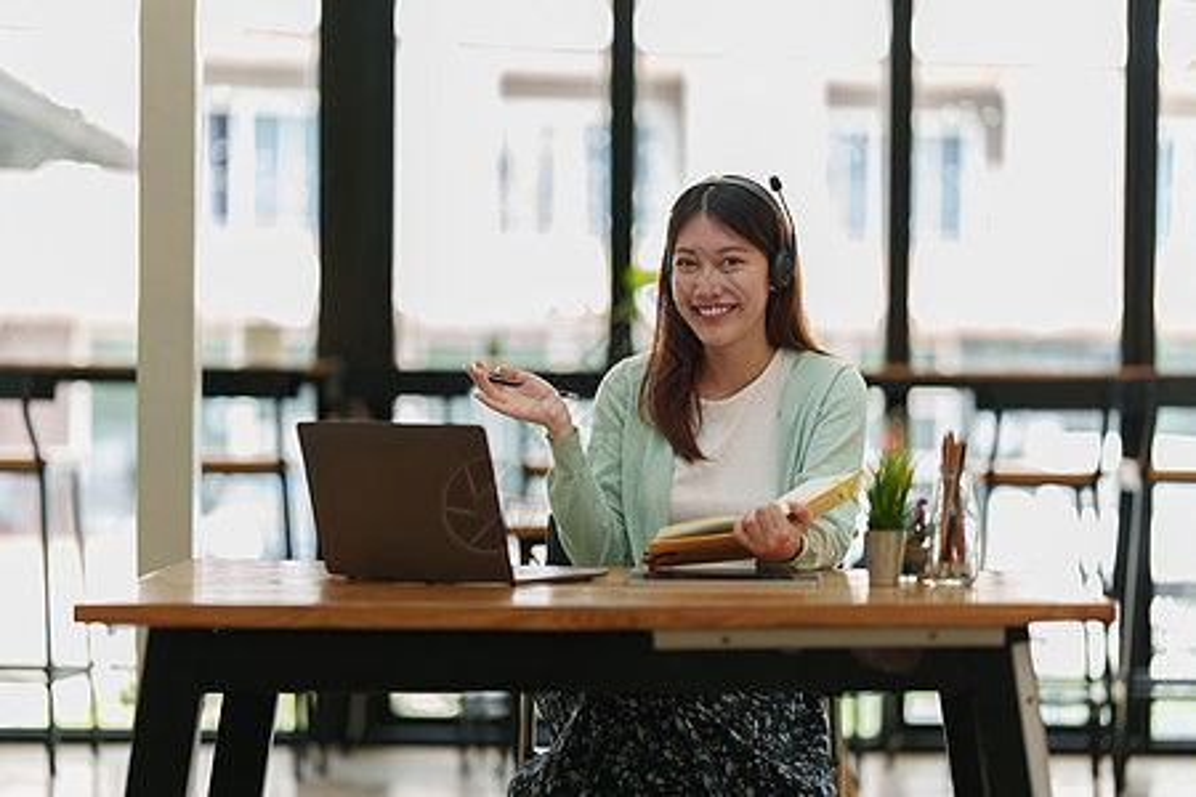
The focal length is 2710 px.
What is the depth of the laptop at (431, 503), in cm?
276.6
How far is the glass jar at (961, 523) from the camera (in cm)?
286.3
